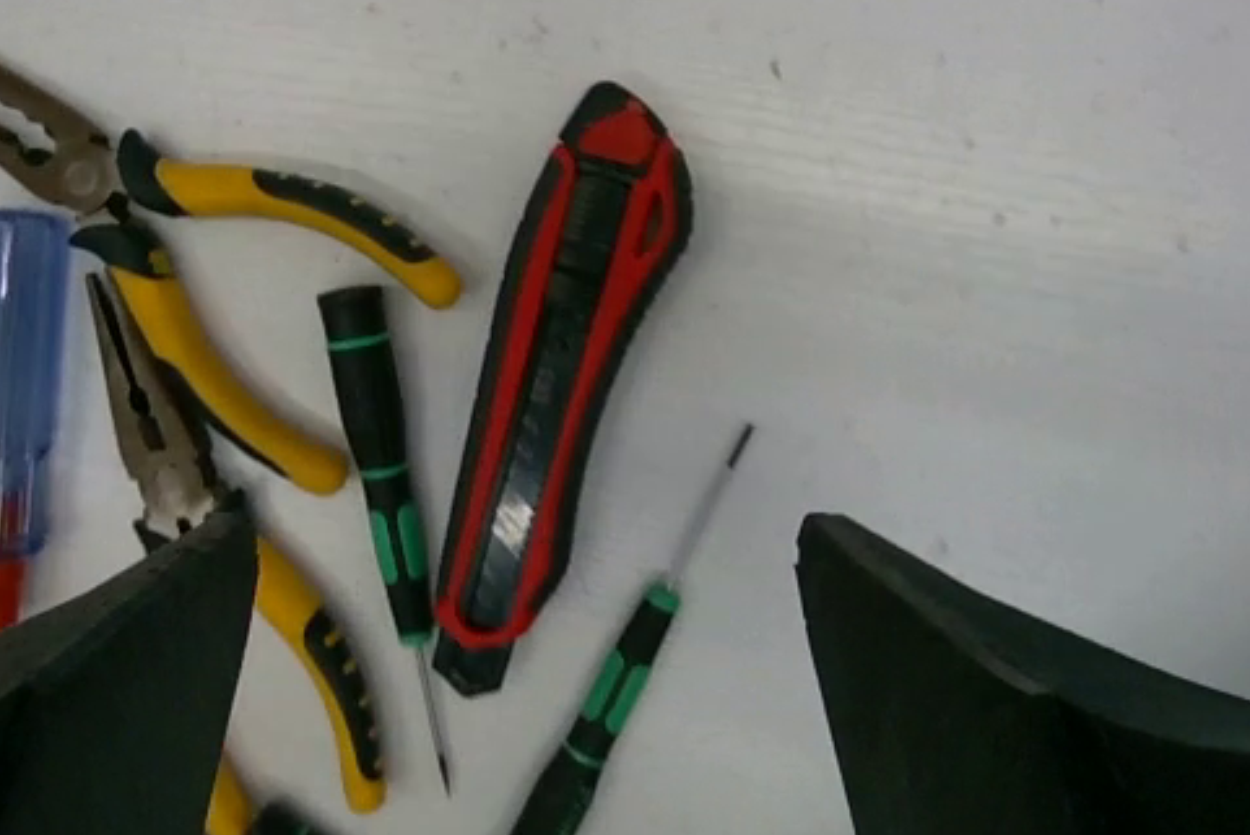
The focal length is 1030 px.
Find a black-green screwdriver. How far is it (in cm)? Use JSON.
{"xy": [352, 313], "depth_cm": 25.7}
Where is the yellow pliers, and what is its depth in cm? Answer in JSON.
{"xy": [92, 175], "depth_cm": 26.3}
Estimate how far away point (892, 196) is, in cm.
25.1
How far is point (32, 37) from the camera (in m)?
0.268
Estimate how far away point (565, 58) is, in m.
0.254
